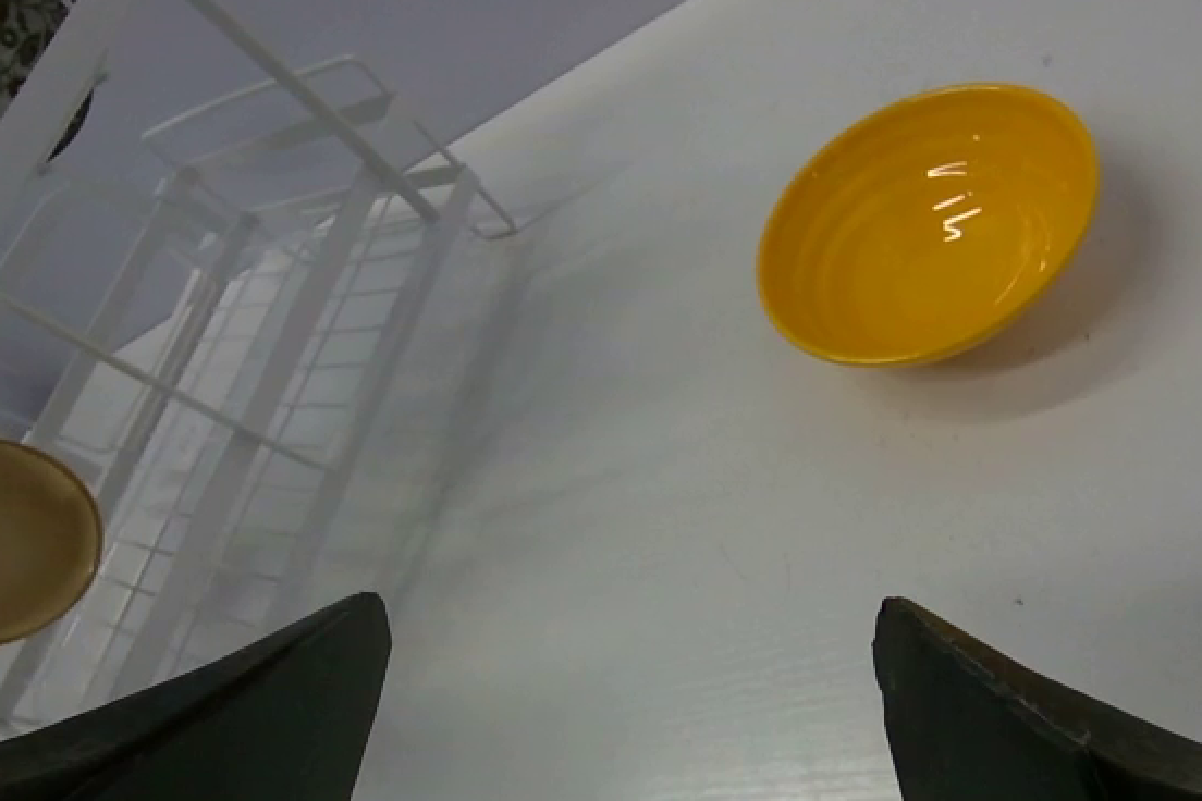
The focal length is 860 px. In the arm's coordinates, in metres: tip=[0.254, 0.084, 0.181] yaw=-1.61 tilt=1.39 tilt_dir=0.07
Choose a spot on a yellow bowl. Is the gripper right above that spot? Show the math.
Yellow bowl: pixel (930, 223)
Spot straight below the gripper: (934, 783)
Offset right in the picture ≈ 0.037 m
Offset up in the picture ≈ 0.219 m
Picture right, in the arm's axes = (cos(yaw), sin(yaw)) = (cos(-1.61), sin(-1.61)) = (-0.039, -0.999)
Picture up, in the arm's axes = (-sin(yaw), cos(yaw)) = (0.999, -0.039)
Move = offset right × picture right + offset up × picture up = 0.037 × (-0.039, -0.999) + 0.219 × (0.999, -0.039) = (0.217, -0.046) m
Goal = tip + move = (0.254, 0.084) + (0.217, -0.046) = (0.471, 0.038) m
Distance to move = √(0.217² + (-0.046)²) = 0.222 m
Lined up (within 0.02 m)? 0.222 ≥ 0.02, so no
